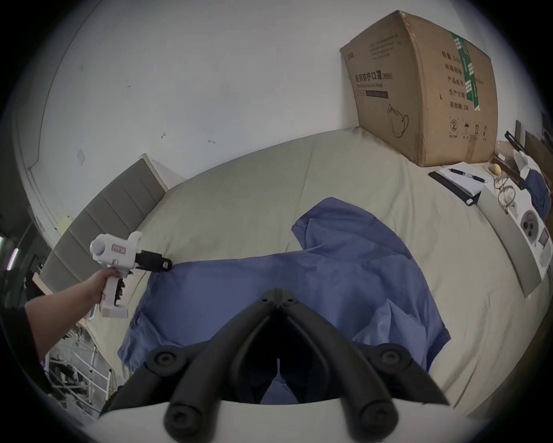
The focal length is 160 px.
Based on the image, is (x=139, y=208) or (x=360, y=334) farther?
(x=139, y=208)

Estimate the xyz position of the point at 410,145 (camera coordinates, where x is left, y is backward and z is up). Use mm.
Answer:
(-446, -383, 252)

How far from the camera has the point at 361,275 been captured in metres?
0.22

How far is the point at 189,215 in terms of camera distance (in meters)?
0.59

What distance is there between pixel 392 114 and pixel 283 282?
2.190 feet

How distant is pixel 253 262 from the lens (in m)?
0.32

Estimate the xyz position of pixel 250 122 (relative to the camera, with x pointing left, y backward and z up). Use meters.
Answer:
(0.157, -0.860, 0.593)

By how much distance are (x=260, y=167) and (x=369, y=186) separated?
0.47 m

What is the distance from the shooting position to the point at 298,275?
26.6cm

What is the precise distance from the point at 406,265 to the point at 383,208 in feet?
0.49

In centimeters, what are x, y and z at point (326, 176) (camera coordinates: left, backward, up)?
(-15.1, -46.3, 13.6)

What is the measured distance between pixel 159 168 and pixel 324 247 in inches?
54.37

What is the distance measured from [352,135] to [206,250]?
797 millimetres

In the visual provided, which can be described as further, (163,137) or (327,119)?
(163,137)

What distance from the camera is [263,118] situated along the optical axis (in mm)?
842

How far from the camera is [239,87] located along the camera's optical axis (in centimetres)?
71.5

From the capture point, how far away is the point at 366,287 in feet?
0.67

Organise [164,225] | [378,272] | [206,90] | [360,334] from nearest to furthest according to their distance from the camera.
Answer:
[360,334]
[378,272]
[164,225]
[206,90]

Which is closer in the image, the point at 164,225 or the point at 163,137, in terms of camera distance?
the point at 164,225

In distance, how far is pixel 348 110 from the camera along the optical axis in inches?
29.99

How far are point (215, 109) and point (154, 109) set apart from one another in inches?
19.38

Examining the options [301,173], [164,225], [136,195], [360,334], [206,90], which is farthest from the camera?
[136,195]

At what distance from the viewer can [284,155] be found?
0.71 m
